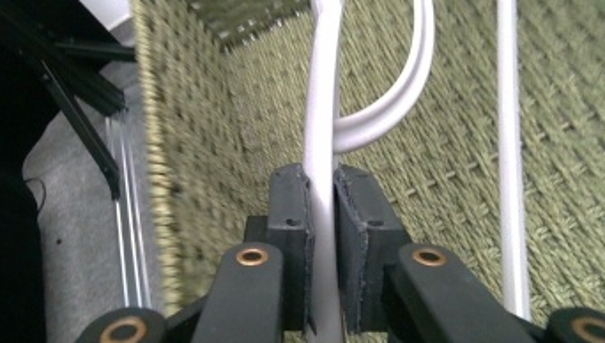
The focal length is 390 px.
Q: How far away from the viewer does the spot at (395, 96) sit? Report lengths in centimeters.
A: It's roughly 11.3 cm from the lens.
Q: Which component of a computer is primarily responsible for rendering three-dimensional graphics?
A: The graphics processing unit (GPU).
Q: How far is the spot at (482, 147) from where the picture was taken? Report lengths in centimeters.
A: Close to 22.3 cm.
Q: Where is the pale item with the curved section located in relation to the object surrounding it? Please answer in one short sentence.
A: The pale item is in a woven, greenish basket.
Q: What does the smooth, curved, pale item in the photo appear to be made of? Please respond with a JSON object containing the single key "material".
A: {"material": "plastic"}
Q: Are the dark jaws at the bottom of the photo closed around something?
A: Yes, they are.
